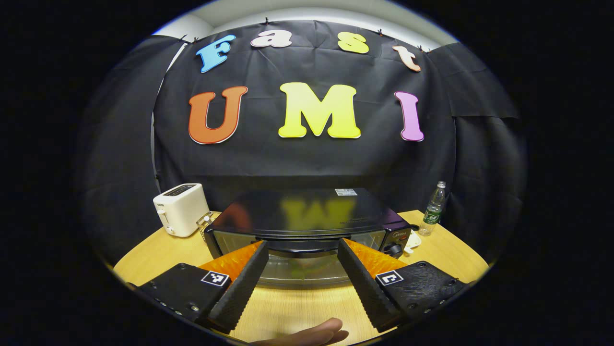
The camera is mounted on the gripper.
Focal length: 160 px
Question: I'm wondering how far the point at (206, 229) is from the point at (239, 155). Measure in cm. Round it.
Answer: About 47 centimetres

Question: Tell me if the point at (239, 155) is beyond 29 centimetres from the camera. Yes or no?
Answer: Yes

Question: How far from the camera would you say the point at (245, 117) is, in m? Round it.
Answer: About 0.57 metres

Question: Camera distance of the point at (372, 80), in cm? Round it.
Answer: About 58 centimetres

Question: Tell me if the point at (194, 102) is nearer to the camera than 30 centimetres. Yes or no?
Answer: No

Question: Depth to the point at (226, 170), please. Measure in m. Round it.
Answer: About 0.59 metres

